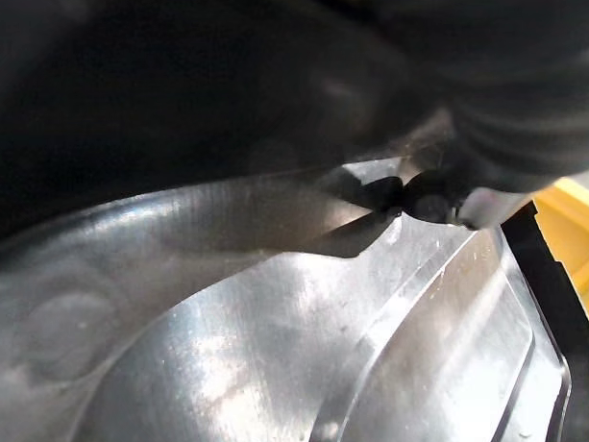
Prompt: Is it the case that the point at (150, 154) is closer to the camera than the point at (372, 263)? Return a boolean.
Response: true

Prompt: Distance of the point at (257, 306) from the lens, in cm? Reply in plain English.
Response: 8.6 centimetres, roughly.

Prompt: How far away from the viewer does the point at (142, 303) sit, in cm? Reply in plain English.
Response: The camera is 7.0 centimetres from the point at (142, 303).

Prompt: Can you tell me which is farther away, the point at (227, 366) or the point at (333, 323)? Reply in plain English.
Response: That's the point at (333, 323).

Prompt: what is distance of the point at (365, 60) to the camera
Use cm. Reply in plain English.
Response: 6.1 centimetres, roughly.

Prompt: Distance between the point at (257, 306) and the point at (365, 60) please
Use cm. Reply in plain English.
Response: I'd say 6.9 centimetres.

